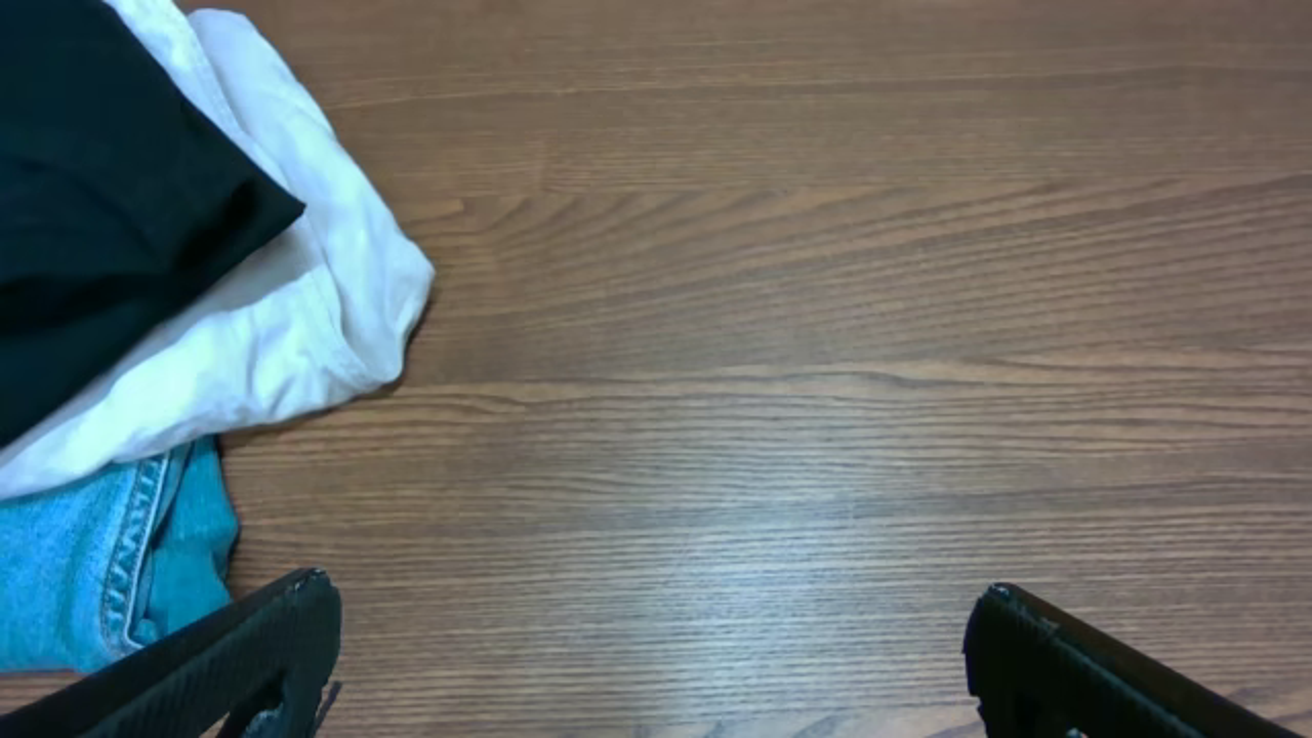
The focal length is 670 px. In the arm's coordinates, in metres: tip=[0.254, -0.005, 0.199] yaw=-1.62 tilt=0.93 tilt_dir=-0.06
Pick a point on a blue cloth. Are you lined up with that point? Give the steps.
Blue cloth: at (115, 542)
Spot straight below the gripper: (642, 678)
Offset right in the image ≈ -0.220 m
Offset up in the image ≈ 0.046 m
Image right, in the arm's axes = (cos(yaw), sin(yaw)) = (cos(-1.62), sin(-1.62)) = (-0.049, -0.999)
Image up, in the arm's axes = (-sin(yaw), cos(yaw)) = (0.999, -0.049)
Move = offset right * image right + offset up * image up = -0.220 * (-0.049, -0.999) + 0.046 * (0.999, -0.049) = (0.057, 0.218) m
Target = tip + move = (0.254, -0.005) + (0.057, 0.218) = (0.311, 0.213) m
Distance to move = sqrt(0.057^2 + 0.218^2) = 0.225 m
Lined up (within 0.02 m)? 0.225 >= 0.02, so no
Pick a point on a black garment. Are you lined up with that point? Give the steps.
Black garment: at (144, 206)
Spot straight below the gripper: (642, 678)
Offset right in the image ≈ -0.189 m
Offset up in the image ≈ 0.150 m
Image right, in the arm's axes = (cos(yaw), sin(yaw)) = (cos(-1.62), sin(-1.62)) = (-0.049, -0.999)
Image up, in the arm's axes = (-sin(yaw), cos(yaw)) = (0.999, -0.049)
Move = offset right * image right + offset up * image up = -0.189 * (-0.049, -0.999) + 0.150 * (0.999, -0.049) = (0.159, 0.181) m
Target = tip + move = (0.254, -0.005) + (0.159, 0.181) = (0.413, 0.176) m
Distance to move = sqrt(0.159^2 + 0.181^2) = 0.241 m
Lined up (within 0.02 m)? 0.241 >= 0.02, so no
